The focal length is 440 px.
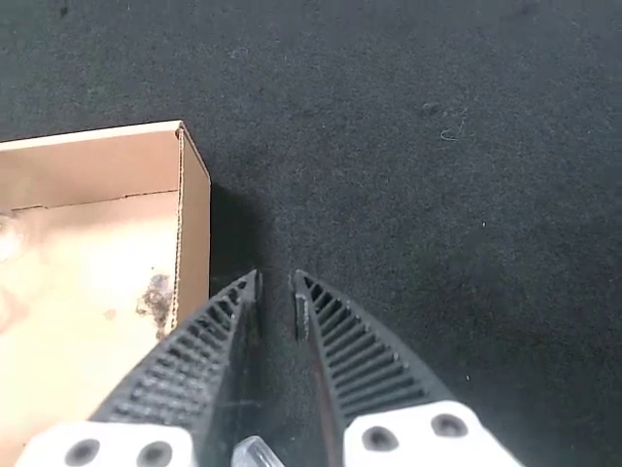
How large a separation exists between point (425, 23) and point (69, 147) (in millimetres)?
237

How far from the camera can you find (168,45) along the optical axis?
32.8cm

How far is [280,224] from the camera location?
24.2cm

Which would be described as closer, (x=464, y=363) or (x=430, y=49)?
(x=464, y=363)

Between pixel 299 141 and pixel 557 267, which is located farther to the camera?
pixel 299 141

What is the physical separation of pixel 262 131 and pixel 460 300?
0.152m

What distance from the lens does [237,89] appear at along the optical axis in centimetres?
29.5

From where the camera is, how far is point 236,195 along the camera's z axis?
0.255 m

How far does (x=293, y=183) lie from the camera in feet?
0.833

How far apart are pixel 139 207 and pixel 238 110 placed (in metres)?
0.089

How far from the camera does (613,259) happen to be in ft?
0.691

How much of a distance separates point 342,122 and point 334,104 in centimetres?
1.6

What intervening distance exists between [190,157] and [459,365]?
0.159 metres

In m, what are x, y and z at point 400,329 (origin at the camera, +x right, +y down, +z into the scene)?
(0.045, 0.047, 0.208)

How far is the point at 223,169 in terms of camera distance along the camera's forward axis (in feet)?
0.870

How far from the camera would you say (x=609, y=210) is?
222 mm

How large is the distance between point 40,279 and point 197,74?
16.6 centimetres

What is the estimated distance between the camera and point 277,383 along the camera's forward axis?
202 millimetres

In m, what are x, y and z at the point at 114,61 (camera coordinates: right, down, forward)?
(-0.141, -0.123, 0.327)

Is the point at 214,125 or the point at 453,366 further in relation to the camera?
the point at 214,125

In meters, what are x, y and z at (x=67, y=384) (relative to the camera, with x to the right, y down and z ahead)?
(-0.114, 0.075, 0.212)
